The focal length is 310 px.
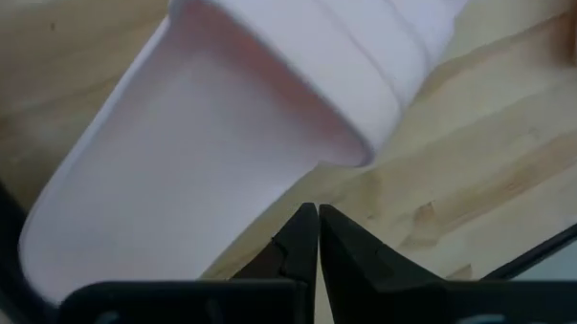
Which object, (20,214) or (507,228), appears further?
(507,228)

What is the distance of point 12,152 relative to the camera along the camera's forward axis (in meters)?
0.137

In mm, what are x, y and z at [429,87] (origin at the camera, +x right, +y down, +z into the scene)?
(93, -49, 204)

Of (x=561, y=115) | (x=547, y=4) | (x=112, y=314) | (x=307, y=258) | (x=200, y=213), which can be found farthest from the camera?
(x=561, y=115)

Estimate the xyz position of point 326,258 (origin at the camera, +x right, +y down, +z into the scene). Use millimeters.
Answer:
(11, 28, 88)

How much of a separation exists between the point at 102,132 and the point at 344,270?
127 mm

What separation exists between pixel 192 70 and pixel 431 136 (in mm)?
164

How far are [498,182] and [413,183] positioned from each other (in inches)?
3.60

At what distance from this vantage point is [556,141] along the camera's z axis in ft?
0.877

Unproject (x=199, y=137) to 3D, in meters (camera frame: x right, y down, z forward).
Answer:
(-0.046, -0.013, 0.159)

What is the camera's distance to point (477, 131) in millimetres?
232

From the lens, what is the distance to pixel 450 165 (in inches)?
9.23

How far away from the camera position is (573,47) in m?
0.235

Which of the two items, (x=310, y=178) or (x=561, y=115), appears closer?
(x=310, y=178)

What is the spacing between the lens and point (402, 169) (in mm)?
219

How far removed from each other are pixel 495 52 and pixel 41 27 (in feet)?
0.854

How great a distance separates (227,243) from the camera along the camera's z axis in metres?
0.184

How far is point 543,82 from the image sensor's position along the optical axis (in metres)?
0.239

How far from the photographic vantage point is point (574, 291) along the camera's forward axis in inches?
1.36

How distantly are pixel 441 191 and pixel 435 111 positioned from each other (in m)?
0.067

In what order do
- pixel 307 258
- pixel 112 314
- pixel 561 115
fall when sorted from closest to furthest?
pixel 112 314 < pixel 307 258 < pixel 561 115

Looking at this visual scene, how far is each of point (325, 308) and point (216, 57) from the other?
0.652 ft
